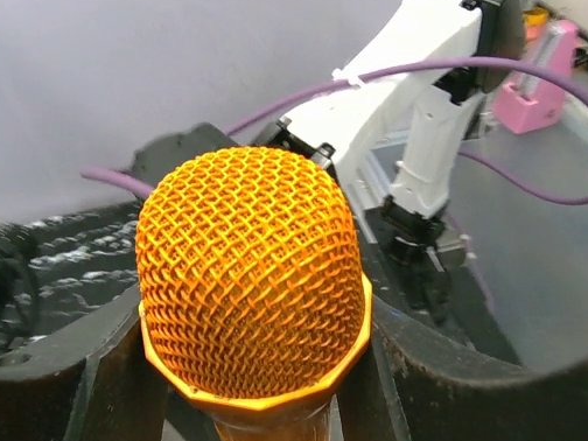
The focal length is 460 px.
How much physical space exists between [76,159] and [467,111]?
0.625 meters

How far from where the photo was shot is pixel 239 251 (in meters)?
0.076

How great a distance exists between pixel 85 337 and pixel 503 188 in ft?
2.932

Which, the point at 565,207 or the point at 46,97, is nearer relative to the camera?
the point at 46,97

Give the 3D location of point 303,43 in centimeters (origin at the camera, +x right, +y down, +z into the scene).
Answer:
(1.5, -28.3, 73.3)

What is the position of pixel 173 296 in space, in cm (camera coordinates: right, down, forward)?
(-2.1, 1.3, 7.8)

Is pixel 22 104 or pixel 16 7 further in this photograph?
pixel 22 104

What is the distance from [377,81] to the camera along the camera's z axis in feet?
1.195

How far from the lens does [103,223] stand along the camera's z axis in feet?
2.620

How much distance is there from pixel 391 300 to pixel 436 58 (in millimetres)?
417

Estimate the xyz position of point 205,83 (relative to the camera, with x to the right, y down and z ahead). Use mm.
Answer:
(-144, -224, 738)

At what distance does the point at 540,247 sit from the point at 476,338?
0.219m

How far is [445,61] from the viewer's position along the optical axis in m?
0.377

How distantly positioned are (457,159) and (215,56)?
1.655ft

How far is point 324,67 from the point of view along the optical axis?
77.7 cm

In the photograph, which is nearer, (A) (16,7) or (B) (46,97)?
(A) (16,7)

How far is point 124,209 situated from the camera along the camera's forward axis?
82.0 cm

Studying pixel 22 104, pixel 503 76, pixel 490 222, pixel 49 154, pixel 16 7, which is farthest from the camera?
pixel 490 222

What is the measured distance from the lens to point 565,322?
688mm

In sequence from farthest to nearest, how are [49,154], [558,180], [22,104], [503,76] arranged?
[558,180] → [49,154] → [22,104] → [503,76]

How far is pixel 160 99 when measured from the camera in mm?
735

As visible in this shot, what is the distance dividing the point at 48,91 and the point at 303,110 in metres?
0.503

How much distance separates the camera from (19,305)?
288 millimetres
